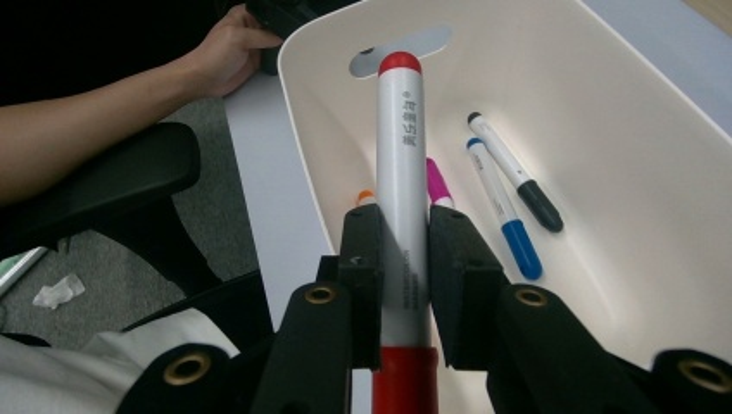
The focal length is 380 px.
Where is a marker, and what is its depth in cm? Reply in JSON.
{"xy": [542, 209], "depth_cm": 29.6}
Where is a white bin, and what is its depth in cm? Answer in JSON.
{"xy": [620, 149], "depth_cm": 23.3}
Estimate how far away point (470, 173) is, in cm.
33.6
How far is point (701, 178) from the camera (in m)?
0.185
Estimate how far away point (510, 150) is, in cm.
33.0
